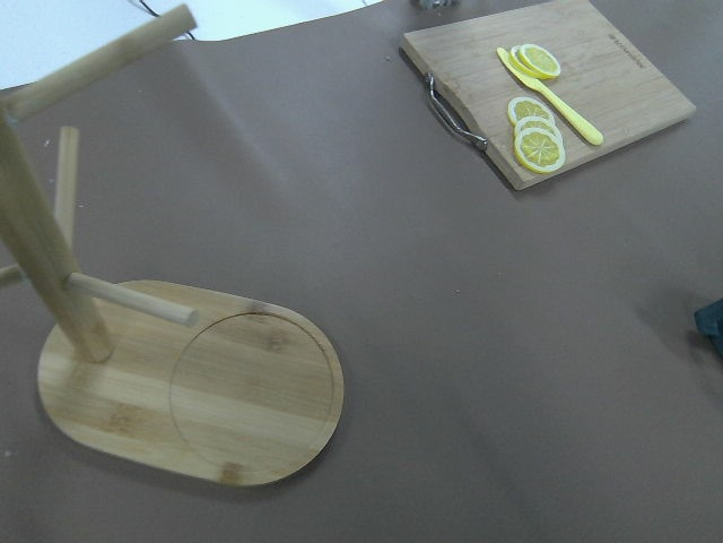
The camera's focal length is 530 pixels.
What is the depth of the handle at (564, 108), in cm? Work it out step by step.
Actual span ≈ 9.8 cm
Edges: (541, 85), (600, 143)
Span in pixels = √((600 - 541)² + (143 - 85)²) = 83 px
Distance from the camera = focal length × actual span / span in pixels = 530 × 9.8 / 83 = 62.6 cm
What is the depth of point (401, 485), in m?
0.389
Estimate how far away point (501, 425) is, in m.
0.429
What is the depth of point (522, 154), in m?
0.555
